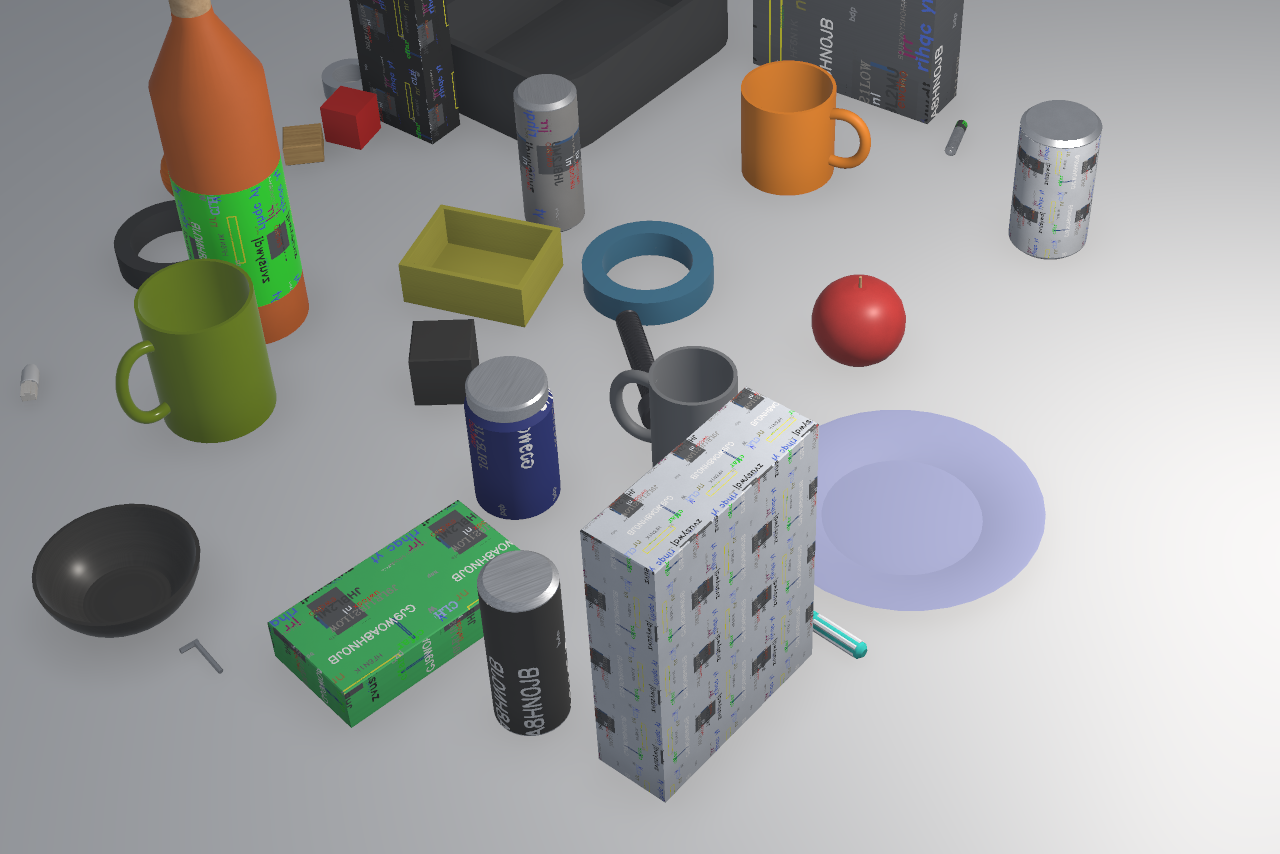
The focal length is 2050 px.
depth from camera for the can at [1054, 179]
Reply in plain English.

The photo places the can at [1054, 179] at a depth of 5.5 feet.

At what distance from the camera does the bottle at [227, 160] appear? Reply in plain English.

The bottle at [227, 160] lies at roughly 5.1 feet from the camera.

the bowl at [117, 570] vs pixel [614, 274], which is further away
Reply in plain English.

Between the bowl at [117, 570] and pixel [614, 274], the more distant from the lens is pixel [614, 274].

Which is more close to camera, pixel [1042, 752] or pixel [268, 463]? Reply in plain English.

Looking at pixel [1042, 752] and pixel [268, 463], what sits nearer the lens is pixel [1042, 752].

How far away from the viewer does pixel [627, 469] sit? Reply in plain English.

Seen from the camera, pixel [627, 469] lies at a depth of 5.2 feet.

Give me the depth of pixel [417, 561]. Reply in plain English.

The estimated depth of pixel [417, 561] from the camera is 4.8 feet.

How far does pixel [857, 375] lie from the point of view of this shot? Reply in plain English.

The estimated depth of pixel [857, 375] from the camera is 5.4 feet.

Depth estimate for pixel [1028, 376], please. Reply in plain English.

The camera sees pixel [1028, 376] at a depth of 5.3 feet.

